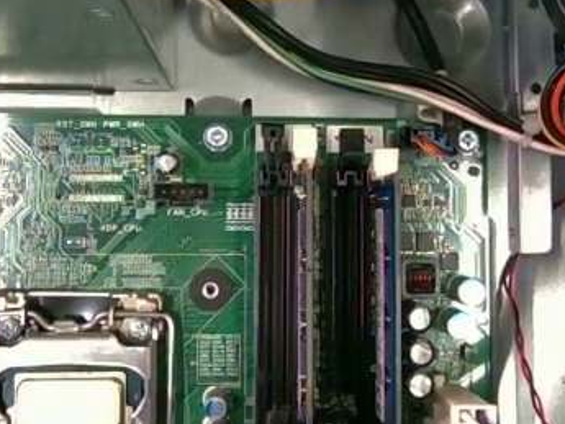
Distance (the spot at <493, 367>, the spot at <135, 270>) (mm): 111
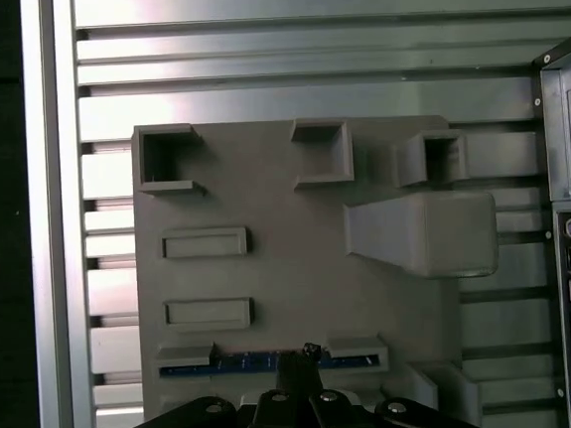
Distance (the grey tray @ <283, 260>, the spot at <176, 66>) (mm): 154
